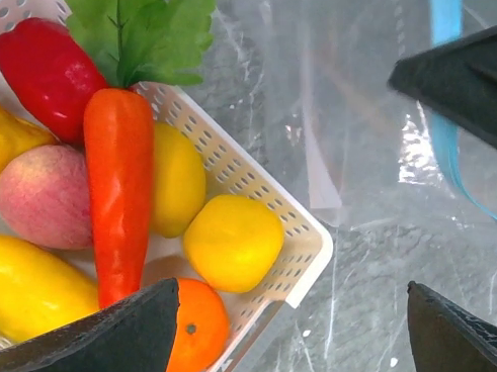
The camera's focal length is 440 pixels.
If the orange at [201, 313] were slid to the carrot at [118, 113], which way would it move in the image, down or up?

up

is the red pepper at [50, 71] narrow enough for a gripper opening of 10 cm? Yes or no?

yes

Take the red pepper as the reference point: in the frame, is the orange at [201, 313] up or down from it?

down

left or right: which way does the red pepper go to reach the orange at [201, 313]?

right

